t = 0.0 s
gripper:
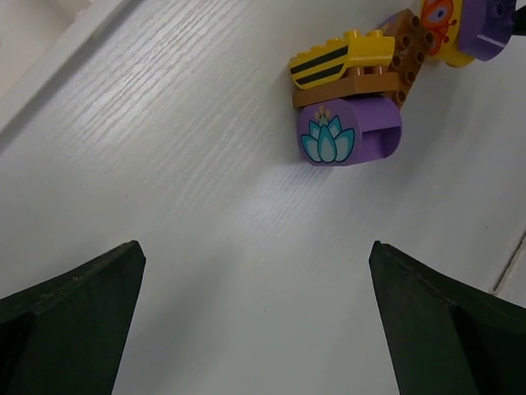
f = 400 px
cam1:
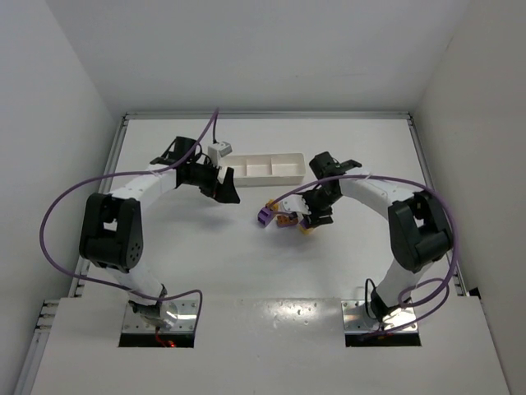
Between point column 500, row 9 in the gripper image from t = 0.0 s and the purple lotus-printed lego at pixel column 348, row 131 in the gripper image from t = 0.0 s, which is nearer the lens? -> the purple lotus-printed lego at pixel column 348, row 131 in the gripper image from t = 0.0 s
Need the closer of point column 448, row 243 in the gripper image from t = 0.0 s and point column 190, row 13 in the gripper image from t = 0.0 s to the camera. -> point column 190, row 13 in the gripper image from t = 0.0 s
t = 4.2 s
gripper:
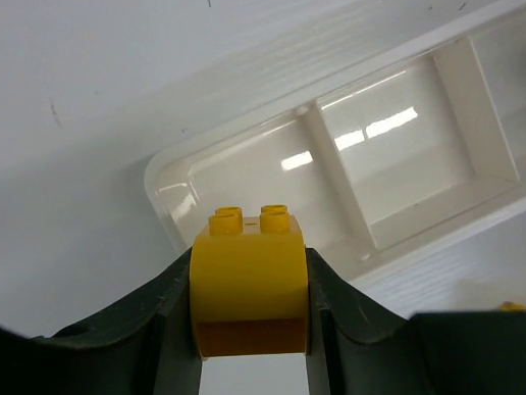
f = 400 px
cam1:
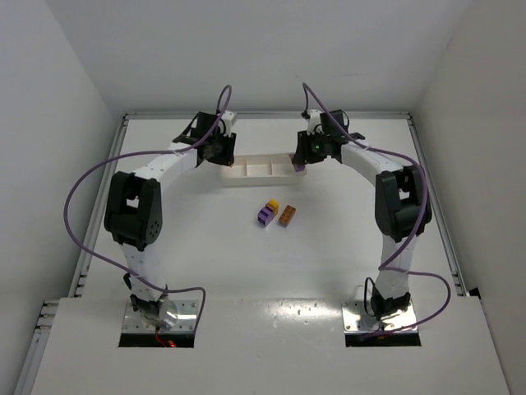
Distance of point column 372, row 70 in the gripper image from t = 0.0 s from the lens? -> around 0.221 m
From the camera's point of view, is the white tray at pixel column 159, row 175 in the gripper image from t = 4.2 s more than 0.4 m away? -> no
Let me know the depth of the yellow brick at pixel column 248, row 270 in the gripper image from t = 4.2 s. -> around 0.109 m
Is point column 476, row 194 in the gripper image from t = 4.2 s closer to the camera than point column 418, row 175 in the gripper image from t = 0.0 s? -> yes
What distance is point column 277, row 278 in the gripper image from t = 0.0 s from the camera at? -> around 0.264 m
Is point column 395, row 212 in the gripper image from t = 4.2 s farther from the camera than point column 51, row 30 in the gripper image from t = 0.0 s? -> yes
